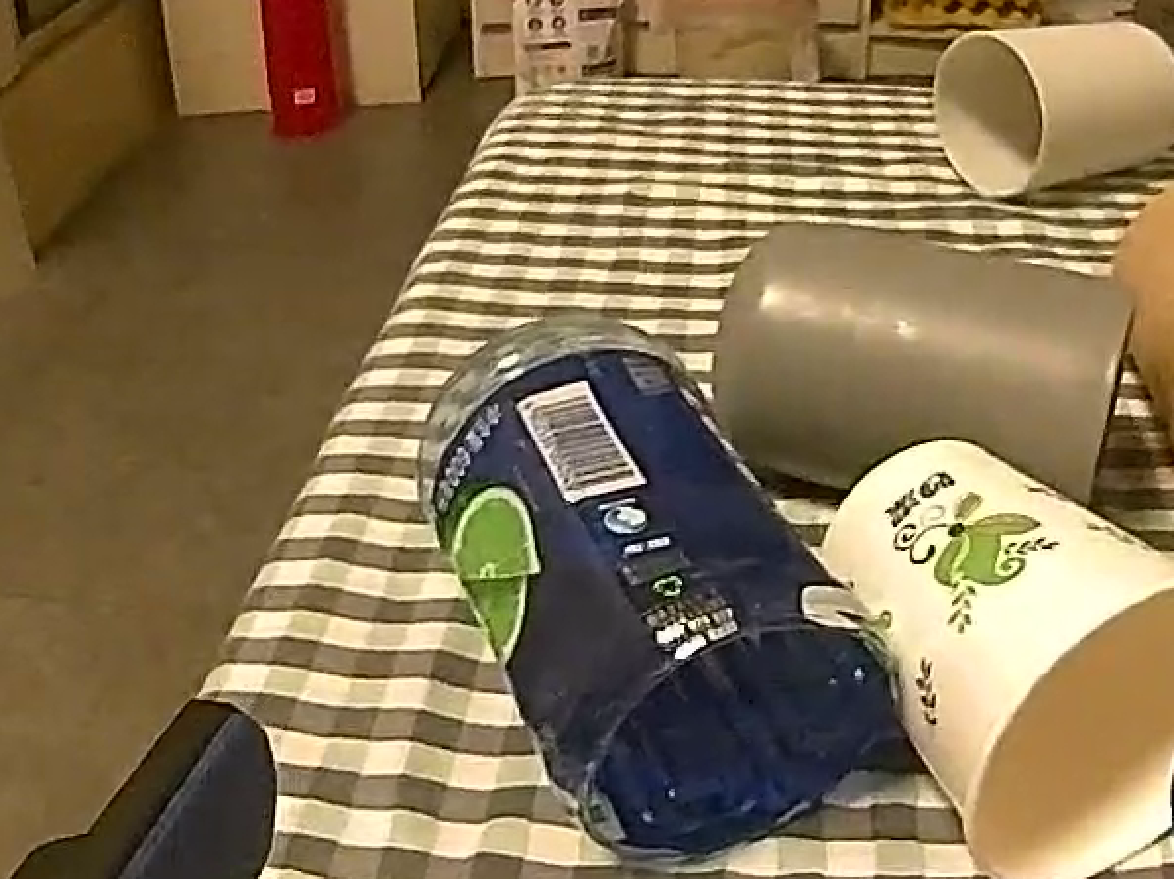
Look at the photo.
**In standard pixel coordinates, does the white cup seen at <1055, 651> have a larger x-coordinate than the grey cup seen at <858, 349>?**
yes

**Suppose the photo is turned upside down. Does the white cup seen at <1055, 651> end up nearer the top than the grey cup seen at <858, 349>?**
yes

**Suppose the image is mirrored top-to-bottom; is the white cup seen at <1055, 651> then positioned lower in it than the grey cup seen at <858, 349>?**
no

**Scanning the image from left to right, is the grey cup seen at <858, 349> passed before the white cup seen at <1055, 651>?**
yes

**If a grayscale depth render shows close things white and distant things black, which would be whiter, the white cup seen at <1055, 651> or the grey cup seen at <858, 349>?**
the white cup

